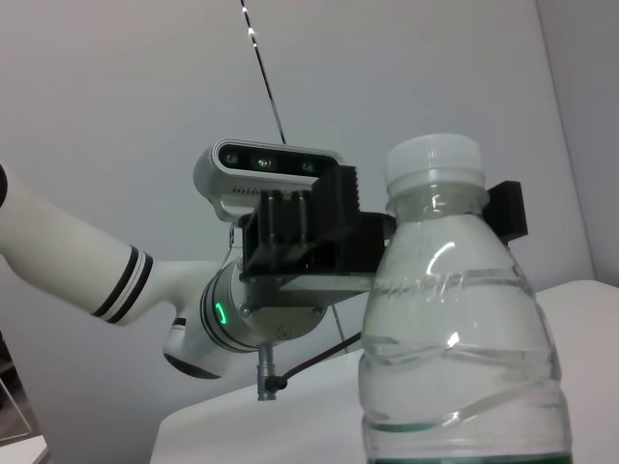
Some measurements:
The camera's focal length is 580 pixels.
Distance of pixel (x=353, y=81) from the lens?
The camera sees pixel (x=353, y=81) at a depth of 29.2 in.
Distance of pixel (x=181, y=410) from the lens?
The camera sees pixel (x=181, y=410) at a depth of 29.2 in.
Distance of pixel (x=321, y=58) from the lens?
The camera sees pixel (x=321, y=58) at a depth of 28.8 in.
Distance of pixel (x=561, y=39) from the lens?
The camera sees pixel (x=561, y=39) at a depth of 28.4 in.
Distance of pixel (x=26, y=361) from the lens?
The camera sees pixel (x=26, y=361) at a depth of 28.5 in.
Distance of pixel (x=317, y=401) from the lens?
The camera sees pixel (x=317, y=401) at a depth of 25.8 in.
